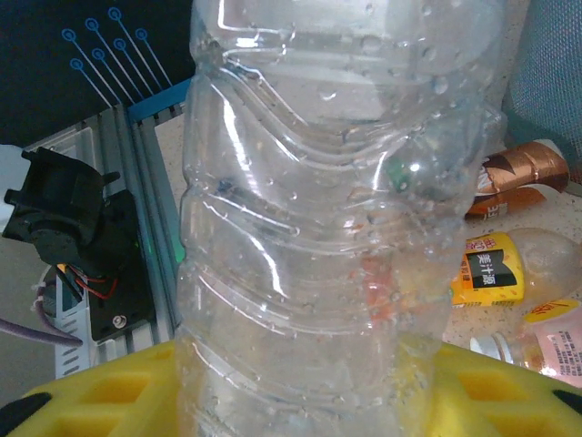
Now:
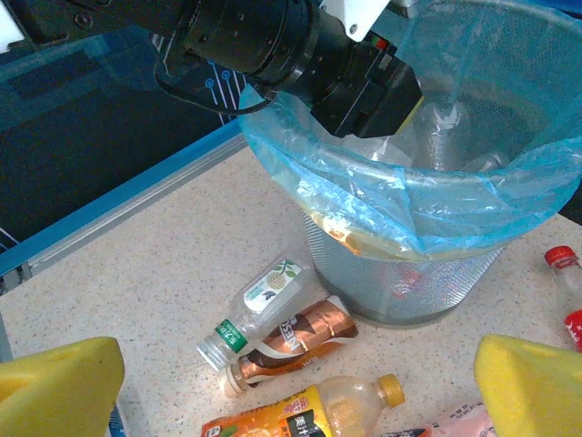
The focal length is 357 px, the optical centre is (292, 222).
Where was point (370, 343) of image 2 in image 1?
[570, 213]
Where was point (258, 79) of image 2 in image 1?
moved
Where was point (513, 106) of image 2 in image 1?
out of view
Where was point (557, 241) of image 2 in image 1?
out of view
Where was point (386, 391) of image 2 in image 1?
out of view
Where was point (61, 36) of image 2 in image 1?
moved
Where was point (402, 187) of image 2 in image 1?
out of view
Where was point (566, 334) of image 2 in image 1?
out of view
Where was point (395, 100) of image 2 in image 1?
moved
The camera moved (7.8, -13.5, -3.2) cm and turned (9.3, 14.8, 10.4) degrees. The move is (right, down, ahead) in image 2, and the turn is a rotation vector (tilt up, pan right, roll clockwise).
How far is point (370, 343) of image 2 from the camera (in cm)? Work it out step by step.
In image 1: (570, 213)
Lens distortion: small
Without the rotation = (570, 213) rotated by (-9.3, -14.8, -10.4) degrees = (444, 233)
Parallax in y = 233 - 343 = -110 px
Pixels from centre = 233 - 222 = 11 px
Depth = (focal length * move down - pixels from centre * move ahead) / parallax = (357 * (-13.5) - 11 * (-3.2)) / (-110) = (-4819.5 - (-35.2)) / (-110) = -4784.3 / (-110) = 43.5 cm
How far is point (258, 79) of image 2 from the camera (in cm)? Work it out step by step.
In image 1: it moved, so can't triangulate
Depth by eye ≈ 22.9 cm
